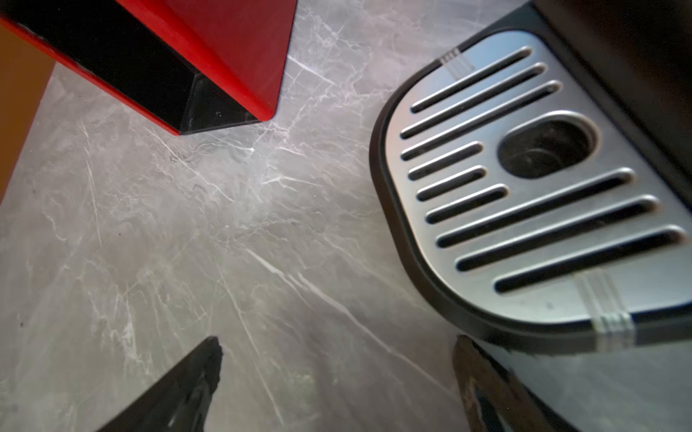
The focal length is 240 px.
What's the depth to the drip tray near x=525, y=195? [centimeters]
Roughly 8.0 cm from the viewpoint.

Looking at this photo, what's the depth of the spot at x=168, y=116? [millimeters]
Around 202 mm.

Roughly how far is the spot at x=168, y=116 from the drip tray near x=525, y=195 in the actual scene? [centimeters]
Just about 24.8 cm.

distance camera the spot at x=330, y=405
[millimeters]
The depth is 111 mm.

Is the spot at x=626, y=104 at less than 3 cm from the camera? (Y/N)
N

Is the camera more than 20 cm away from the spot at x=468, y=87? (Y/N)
N

